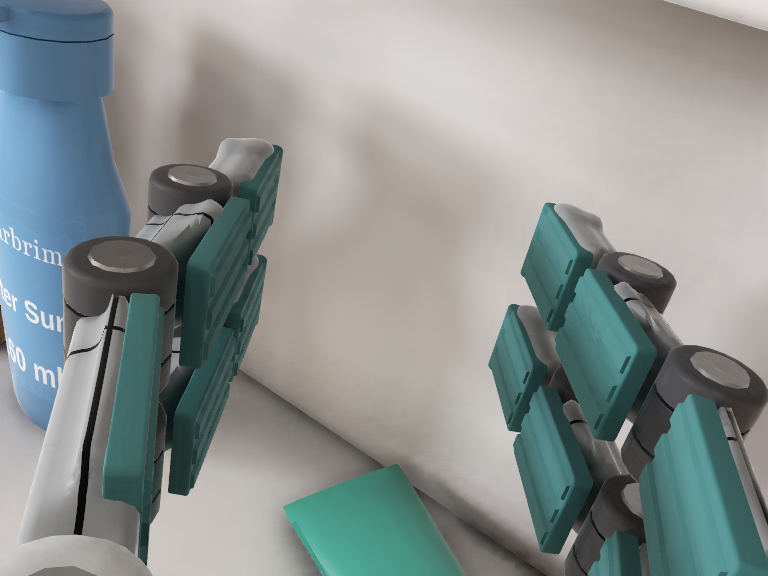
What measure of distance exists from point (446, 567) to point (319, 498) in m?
0.054

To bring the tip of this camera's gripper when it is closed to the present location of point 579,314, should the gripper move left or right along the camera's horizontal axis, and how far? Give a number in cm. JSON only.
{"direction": "right", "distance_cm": 3.4}

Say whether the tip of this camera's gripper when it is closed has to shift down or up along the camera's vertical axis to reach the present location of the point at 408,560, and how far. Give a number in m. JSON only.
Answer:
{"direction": "down", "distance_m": 0.083}

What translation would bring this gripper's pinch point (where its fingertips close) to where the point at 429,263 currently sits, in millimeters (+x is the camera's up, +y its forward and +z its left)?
(11, 76, -13)

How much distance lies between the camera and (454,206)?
21.2 centimetres

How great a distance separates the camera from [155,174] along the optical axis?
120mm

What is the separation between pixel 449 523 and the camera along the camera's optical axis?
0.843ft

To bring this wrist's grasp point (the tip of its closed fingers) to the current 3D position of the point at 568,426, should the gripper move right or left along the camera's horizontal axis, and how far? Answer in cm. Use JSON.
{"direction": "right", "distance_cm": 3.3}

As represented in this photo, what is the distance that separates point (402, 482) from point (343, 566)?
0.043m

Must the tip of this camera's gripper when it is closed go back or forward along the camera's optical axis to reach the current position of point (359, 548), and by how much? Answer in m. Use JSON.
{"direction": "forward", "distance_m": 0.069}

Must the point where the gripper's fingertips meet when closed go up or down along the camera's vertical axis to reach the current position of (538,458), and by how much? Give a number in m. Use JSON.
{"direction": "down", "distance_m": 0.031}

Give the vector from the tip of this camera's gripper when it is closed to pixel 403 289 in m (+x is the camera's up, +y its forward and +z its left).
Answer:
(0.002, 0.086, -0.004)

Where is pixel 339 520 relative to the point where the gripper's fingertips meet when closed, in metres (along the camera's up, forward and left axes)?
(-0.077, 0.082, 0.018)

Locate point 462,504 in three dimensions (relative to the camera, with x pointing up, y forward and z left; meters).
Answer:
(-0.083, 0.256, -0.030)

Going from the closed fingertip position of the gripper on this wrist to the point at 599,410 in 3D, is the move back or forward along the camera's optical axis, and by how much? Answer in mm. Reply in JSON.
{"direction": "back", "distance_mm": 38}

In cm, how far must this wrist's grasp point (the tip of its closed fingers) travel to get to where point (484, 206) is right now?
7.0

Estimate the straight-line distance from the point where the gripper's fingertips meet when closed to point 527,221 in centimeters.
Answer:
6.9

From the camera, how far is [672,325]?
0.188 metres

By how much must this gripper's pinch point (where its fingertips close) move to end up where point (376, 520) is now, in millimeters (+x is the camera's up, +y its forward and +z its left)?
(-76, 80, 5)

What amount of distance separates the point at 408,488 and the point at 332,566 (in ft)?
0.139
